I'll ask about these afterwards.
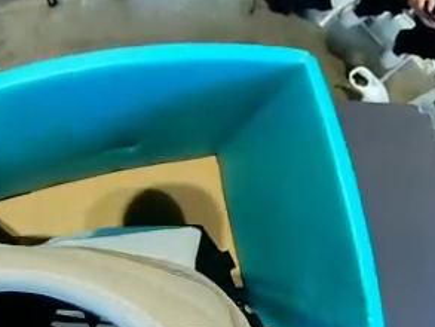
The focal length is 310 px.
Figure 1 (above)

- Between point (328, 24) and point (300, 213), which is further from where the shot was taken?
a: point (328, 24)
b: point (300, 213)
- a
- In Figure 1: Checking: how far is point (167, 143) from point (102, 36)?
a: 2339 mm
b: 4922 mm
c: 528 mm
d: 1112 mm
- d
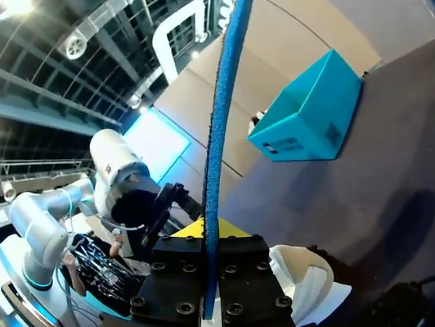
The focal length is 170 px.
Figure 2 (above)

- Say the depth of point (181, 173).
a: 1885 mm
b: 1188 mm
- a
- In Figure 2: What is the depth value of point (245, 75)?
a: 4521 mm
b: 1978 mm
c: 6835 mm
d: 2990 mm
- b
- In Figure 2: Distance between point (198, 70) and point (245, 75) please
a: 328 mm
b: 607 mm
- b
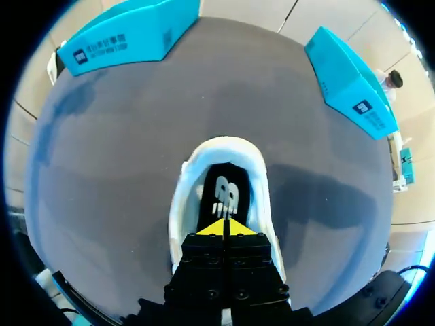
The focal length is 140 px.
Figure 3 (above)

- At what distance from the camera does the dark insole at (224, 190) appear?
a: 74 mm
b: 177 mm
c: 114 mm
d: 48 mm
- c
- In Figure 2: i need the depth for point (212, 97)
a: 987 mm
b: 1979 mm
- b
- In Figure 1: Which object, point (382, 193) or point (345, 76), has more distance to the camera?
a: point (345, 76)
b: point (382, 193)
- a
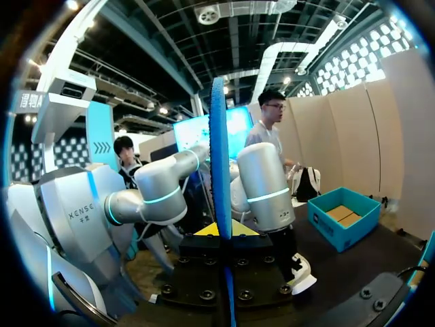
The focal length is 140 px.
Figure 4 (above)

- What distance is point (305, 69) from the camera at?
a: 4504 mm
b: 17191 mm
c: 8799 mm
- a
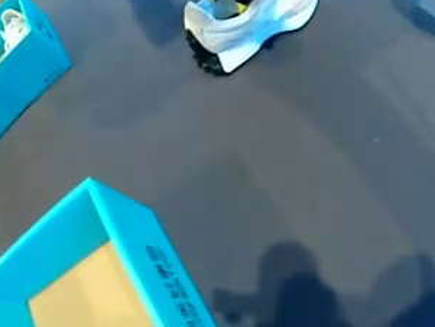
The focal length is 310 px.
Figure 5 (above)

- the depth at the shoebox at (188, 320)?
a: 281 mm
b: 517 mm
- a
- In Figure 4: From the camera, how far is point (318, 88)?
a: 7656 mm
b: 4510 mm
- b
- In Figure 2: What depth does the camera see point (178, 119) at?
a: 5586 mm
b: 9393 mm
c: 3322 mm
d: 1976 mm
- d
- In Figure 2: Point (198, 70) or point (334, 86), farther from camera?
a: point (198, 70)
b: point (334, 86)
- a
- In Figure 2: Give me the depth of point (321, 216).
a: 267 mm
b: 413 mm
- a
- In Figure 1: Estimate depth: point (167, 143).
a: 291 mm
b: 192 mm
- b
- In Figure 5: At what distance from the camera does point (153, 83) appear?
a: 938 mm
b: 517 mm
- b
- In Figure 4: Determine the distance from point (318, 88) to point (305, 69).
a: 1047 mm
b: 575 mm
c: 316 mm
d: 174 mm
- a
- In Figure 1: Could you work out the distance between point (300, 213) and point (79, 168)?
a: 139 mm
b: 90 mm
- a
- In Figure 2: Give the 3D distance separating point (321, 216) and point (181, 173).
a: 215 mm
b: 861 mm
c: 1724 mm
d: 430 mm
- c
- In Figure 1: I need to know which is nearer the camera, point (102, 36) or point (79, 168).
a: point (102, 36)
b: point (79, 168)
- b
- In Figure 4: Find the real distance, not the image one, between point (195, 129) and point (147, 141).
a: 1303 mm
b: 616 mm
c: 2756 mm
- a
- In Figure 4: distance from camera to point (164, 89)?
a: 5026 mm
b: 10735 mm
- a
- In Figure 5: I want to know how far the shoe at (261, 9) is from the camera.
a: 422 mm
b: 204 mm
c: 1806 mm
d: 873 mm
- a
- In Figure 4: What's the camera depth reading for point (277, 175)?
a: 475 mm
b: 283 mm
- b
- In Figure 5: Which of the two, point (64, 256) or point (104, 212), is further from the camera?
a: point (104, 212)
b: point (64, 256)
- b
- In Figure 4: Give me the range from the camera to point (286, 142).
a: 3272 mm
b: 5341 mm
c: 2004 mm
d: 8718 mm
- c
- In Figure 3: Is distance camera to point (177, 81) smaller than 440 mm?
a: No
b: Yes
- b
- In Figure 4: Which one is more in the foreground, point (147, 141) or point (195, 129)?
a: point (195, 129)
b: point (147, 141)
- a
